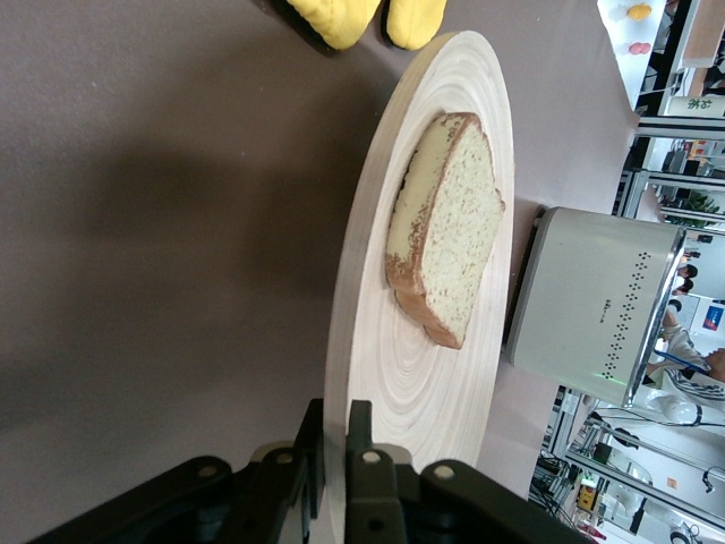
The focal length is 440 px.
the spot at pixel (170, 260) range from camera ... 19.1cm
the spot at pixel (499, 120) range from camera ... 27.1cm
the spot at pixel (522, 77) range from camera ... 45.5cm
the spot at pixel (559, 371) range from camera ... 58.9cm
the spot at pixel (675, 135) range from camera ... 104.0cm
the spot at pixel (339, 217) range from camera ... 27.5cm
